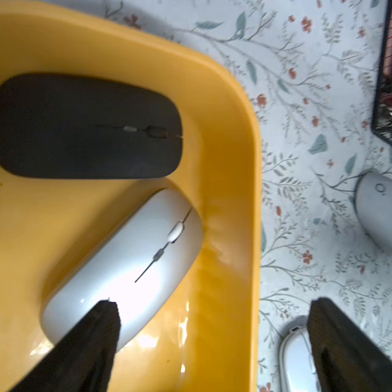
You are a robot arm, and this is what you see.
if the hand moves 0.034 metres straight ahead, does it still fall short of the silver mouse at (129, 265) yes
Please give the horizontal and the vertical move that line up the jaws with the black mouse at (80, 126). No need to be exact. left 0.07 metres / up 0.04 metres
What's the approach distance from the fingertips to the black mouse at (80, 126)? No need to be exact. 0.08 metres
